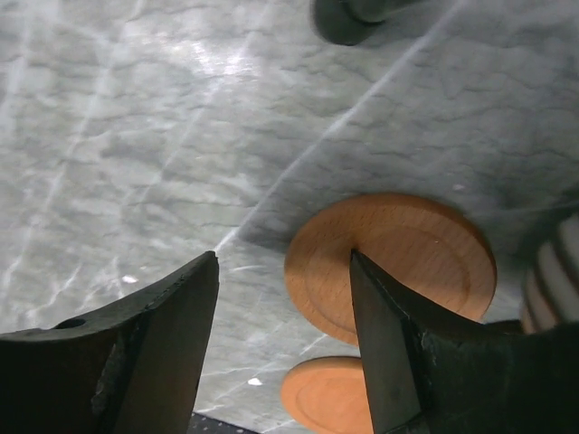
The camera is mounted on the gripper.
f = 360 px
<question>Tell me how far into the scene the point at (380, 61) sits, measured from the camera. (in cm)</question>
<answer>approximately 11.1 cm</answer>
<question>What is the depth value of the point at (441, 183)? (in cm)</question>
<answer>approximately 13.1 cm</answer>
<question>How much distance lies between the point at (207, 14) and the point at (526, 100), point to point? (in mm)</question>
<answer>approximately 104 mm</answer>
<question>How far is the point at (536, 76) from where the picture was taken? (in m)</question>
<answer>approximately 0.105 m</answer>
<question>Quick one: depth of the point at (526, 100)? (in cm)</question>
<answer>approximately 11.0 cm</answer>
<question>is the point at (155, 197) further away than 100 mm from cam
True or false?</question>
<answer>true</answer>
